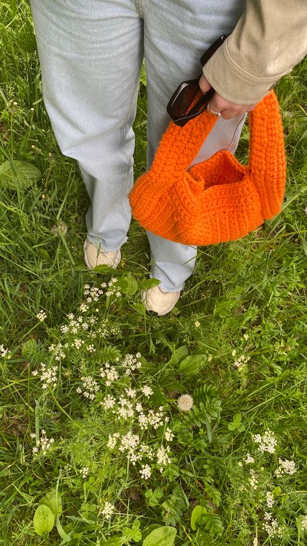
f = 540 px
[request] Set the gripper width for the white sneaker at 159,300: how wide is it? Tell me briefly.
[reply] Width-wise, the white sneaker at 159,300 comes in at 0.087 m.
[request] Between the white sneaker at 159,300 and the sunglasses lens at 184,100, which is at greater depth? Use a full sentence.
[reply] Of the white sneaker at 159,300 and the sunglasses lens at 184,100, the one farther from the camera is the white sneaker.
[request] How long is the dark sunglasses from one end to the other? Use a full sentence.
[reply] At full length, the dark sunglasses measure close to 0.147 m.
